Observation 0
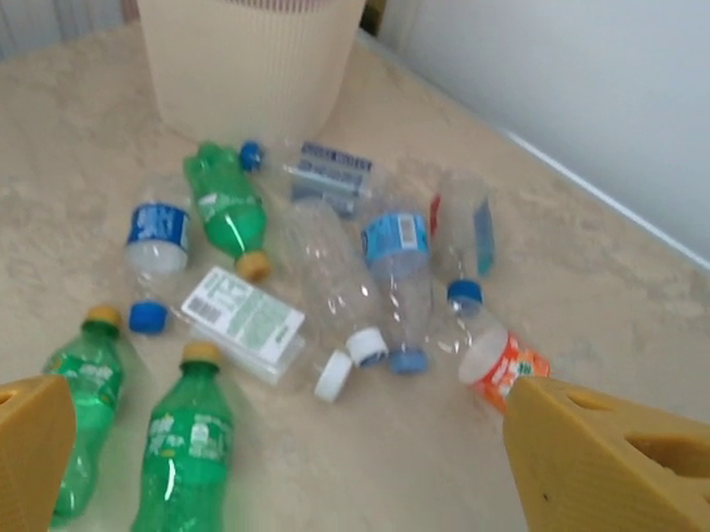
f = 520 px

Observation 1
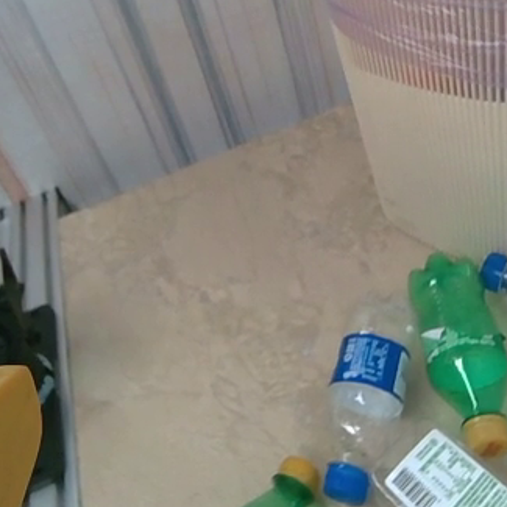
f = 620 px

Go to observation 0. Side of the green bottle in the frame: left.
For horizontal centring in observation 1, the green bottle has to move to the left.
